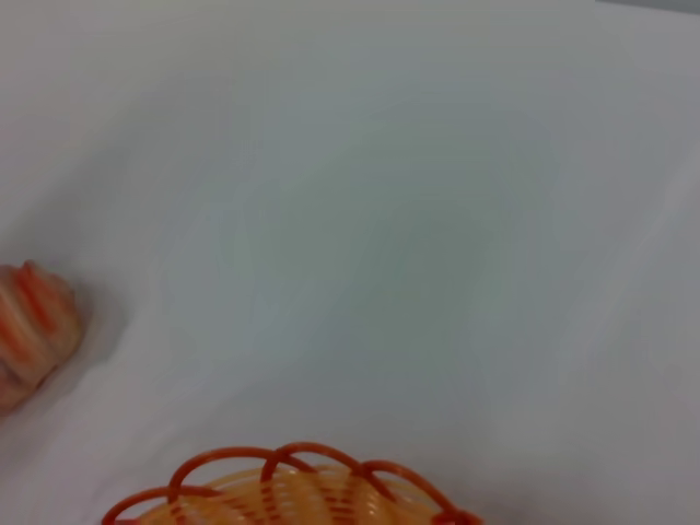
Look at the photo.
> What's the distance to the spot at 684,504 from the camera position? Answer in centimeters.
21.8 cm
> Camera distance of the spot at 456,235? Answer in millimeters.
303 mm
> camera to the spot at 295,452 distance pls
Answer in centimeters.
26.8 cm
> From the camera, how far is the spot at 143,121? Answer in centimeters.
42.7 cm
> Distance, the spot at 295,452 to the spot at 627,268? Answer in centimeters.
15.3 cm
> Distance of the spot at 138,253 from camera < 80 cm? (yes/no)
Yes
